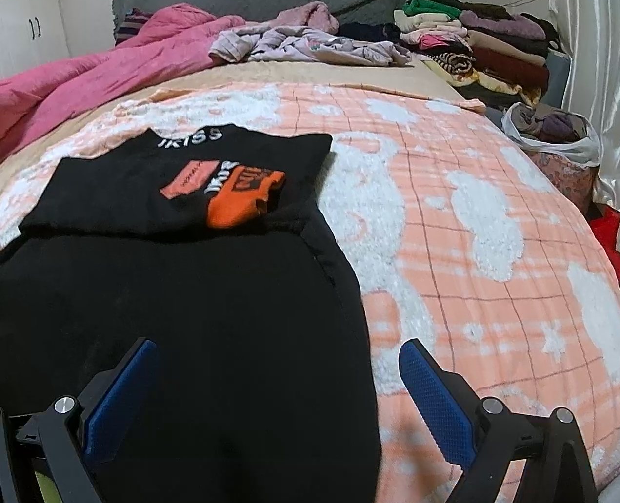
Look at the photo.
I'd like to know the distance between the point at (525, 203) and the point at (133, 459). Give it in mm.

460 mm

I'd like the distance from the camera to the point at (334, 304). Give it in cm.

19.7 cm

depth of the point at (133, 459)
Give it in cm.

12.0 cm

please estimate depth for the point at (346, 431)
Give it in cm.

14.0 cm

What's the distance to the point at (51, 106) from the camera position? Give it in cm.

61.6 cm

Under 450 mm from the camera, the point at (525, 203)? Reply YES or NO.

YES

